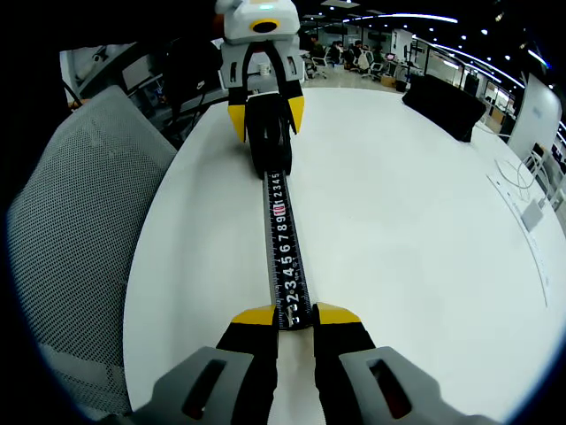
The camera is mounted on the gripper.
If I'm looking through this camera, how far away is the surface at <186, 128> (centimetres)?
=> 111.6 cm
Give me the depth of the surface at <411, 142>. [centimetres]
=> 25.9 cm
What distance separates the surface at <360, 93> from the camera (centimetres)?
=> 43.6 cm
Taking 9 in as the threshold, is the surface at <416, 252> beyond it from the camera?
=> no
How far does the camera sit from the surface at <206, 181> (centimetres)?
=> 22.3 cm
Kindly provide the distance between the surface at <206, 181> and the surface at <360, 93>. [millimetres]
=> 493 mm
